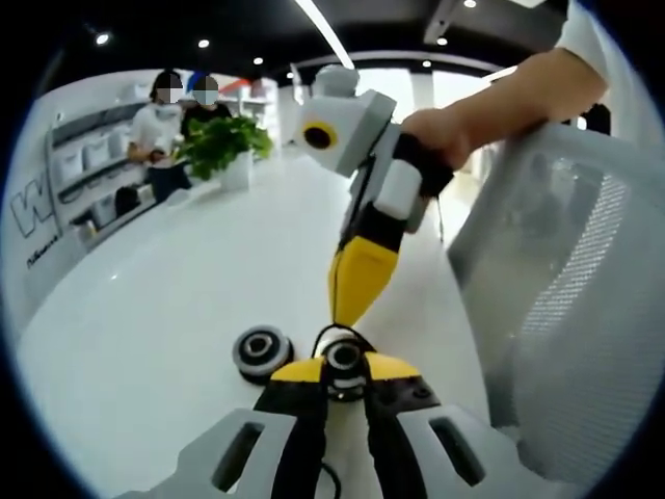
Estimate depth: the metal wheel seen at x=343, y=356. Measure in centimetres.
Approx. 12.5 cm.
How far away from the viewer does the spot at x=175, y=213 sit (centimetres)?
Approx. 59.3 cm.
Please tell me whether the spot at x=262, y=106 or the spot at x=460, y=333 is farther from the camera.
The spot at x=262, y=106.
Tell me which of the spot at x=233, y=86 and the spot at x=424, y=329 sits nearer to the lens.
The spot at x=424, y=329.
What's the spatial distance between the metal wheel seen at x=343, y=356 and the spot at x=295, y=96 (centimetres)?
Approx. 211.2 cm.
